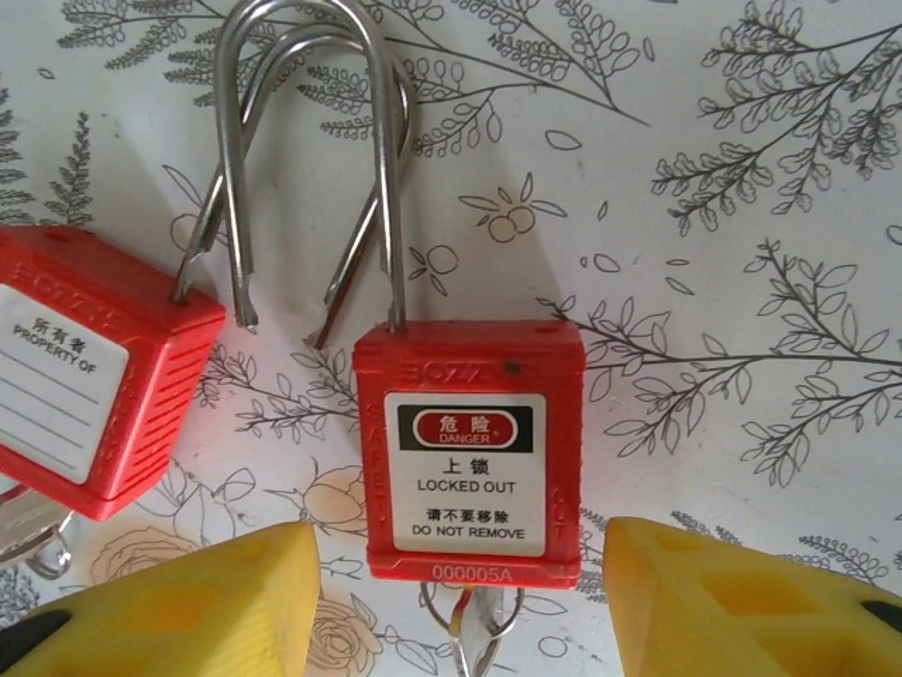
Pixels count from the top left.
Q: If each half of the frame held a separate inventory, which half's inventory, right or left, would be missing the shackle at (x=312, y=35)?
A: right
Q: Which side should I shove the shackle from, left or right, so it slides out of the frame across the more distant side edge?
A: left
